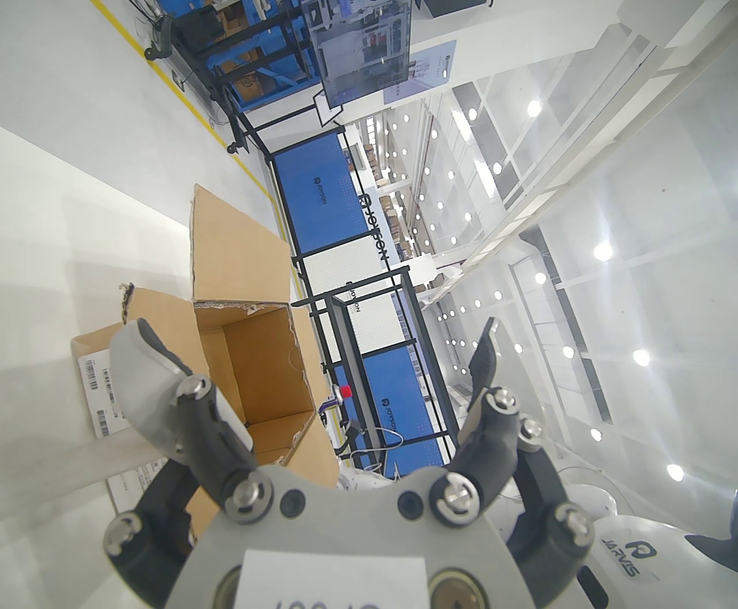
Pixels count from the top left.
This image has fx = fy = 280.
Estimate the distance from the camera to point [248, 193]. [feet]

approximately 9.0 ft

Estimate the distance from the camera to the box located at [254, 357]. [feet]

approximately 1.9 ft

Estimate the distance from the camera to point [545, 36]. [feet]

approximately 9.4 ft

